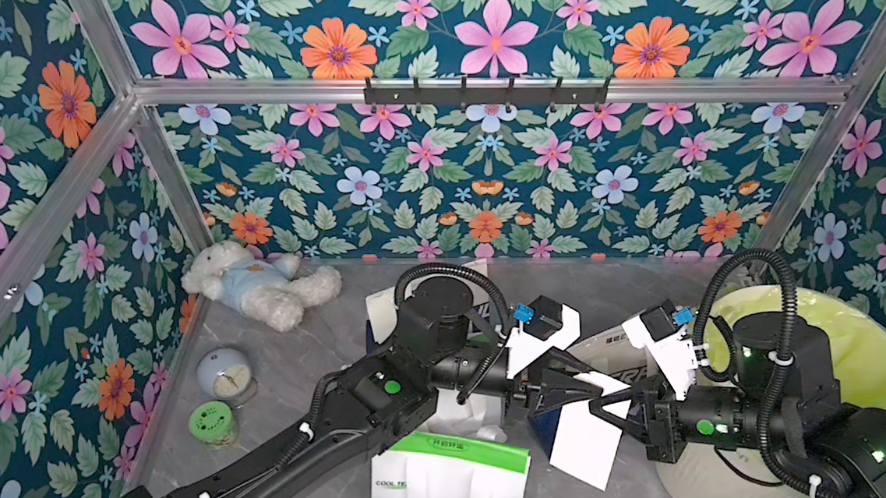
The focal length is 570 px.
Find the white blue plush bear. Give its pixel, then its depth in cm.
(263, 288), 106.8 cm
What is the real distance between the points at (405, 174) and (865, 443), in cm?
86.3
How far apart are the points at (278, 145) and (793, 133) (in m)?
0.94
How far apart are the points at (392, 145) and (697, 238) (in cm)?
67.5
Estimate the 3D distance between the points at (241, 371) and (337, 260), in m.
0.36
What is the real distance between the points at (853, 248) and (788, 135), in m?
0.23
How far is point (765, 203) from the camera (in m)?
1.15
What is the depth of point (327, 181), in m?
1.11
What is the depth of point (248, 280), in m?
1.07
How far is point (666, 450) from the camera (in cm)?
53.5
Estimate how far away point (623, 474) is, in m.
0.93
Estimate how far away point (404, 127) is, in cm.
102.3
